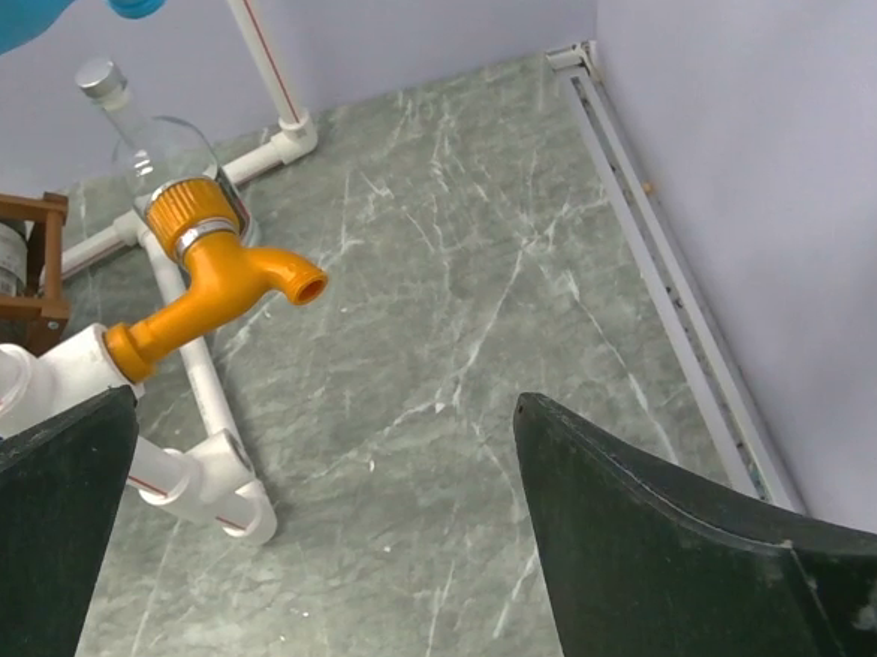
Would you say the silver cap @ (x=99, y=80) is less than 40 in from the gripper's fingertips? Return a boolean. True
